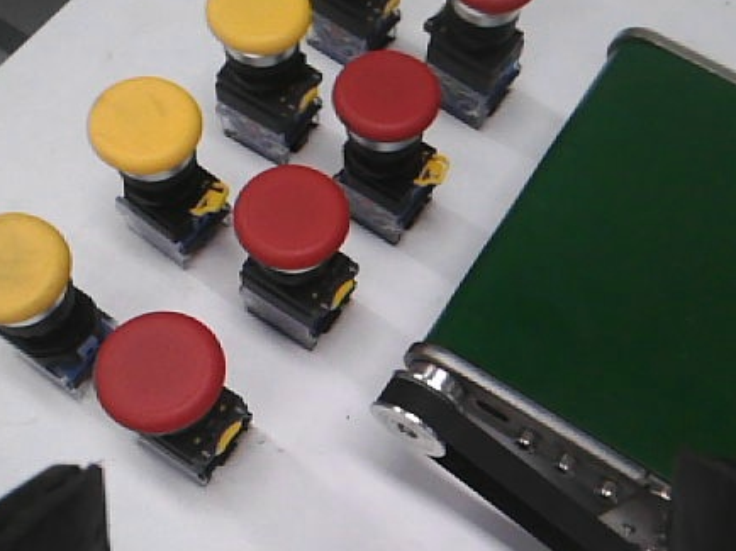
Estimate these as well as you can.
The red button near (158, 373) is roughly 3.7 centimeters across.
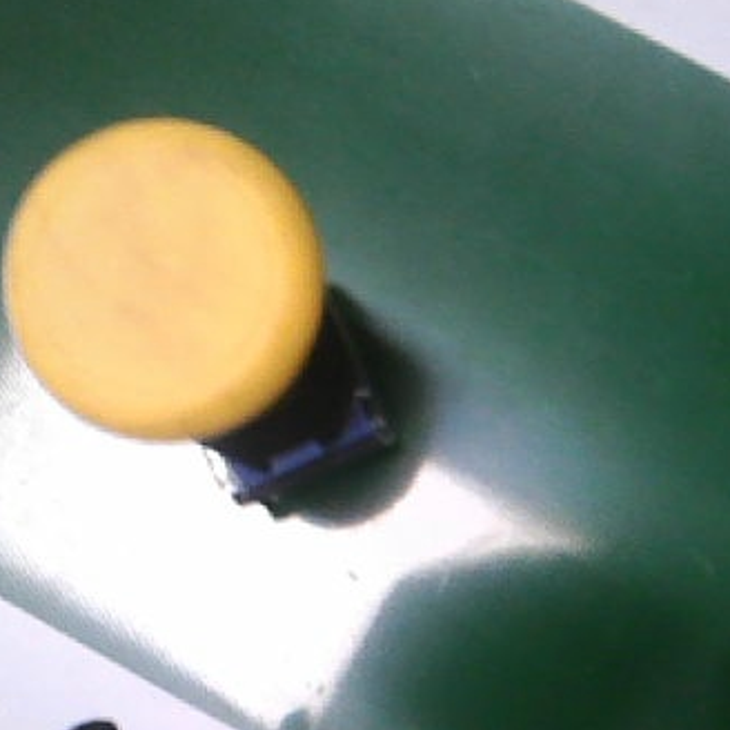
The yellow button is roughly 3.5 centimeters across.
